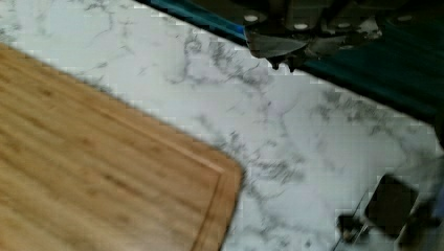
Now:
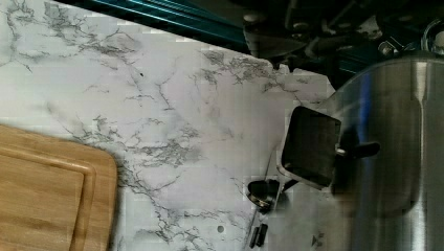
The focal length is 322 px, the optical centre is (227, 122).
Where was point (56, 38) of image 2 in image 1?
[214, 66]
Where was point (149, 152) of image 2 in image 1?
[264, 167]
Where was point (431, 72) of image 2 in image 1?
out of view
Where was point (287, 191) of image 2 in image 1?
[368, 233]
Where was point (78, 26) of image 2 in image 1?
[230, 59]
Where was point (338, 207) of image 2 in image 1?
out of view
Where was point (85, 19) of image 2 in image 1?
[235, 53]
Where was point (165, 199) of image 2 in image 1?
[270, 207]
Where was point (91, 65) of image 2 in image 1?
[234, 91]
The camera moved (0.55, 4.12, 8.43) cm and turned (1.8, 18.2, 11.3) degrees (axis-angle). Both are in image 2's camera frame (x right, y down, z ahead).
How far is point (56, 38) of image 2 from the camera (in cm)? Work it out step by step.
Same point in image 1: (214, 66)
Lens distortion: small
With the camera's turn undone = (214, 66) rotated by (-1.8, -18.2, -11.3) degrees = (97, 87)
Disparity in y = 87 − 38 = 49 px
Pixels from centre = 87 − 122 = -35 px
Depth = (focal length × move down − pixels from centre × move ahead) / disparity = (322 × 4.12 − (-35) × 8.43) / 49 = (1326.64 − (-295.05)) / 49 = 1621.69 / 49 = 33.1 cm
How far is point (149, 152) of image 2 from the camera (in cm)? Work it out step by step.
Same point in image 1: (264, 167)
Lens distortion: small
With the camera's turn undone = (264, 167) rotated by (-1.8, -18.2, -11.3) degrees = (171, 180)
Disparity in y = 180 − 152 = 28 px
Pixels from centre = 180 − 122 = 58 px
Depth = (focal length × move down − pixels from centre × move ahead) / disparity = (322 × 4.12 − 58 × 8.43) / 28 = (1326.64 − 488.94) / 28 = 837.7 / 28 = 29.9 cm
